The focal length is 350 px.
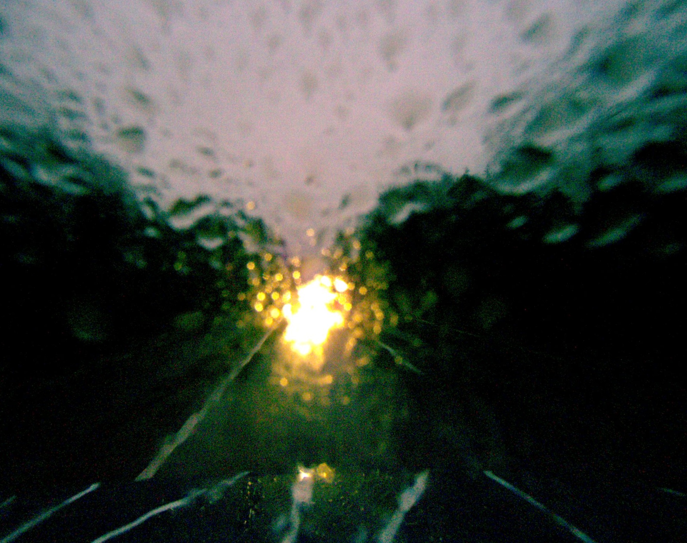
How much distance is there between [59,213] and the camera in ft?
39.6

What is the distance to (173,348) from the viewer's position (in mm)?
11168

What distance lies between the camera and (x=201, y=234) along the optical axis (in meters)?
27.7

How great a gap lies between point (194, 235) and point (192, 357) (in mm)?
19017

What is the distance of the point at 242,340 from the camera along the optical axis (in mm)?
12237

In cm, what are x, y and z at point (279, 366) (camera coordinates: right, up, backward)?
(-138, -205, -750)

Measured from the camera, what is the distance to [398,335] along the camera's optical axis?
41.1 feet

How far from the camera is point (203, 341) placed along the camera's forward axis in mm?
12682

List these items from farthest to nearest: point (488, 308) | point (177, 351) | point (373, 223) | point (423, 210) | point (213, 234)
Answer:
point (373, 223) > point (423, 210) > point (213, 234) > point (488, 308) > point (177, 351)

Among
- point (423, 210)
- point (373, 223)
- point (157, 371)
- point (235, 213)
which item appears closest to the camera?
point (157, 371)

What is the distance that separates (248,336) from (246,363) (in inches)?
219

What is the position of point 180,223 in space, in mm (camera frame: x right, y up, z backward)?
(-13794, 4132, -29139)

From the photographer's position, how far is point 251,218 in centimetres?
5375

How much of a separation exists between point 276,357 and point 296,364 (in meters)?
1.17

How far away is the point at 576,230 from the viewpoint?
18.8 meters

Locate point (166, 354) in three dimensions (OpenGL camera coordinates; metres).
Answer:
(-5.23, -2.45, -9.89)

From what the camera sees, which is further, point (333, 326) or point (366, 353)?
point (333, 326)

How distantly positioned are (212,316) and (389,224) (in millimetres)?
31617

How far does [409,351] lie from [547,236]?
21459 millimetres

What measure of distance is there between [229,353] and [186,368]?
1767 mm

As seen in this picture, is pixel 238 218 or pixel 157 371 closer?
pixel 157 371

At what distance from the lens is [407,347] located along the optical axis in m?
10.0

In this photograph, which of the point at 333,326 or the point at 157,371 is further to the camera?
the point at 333,326
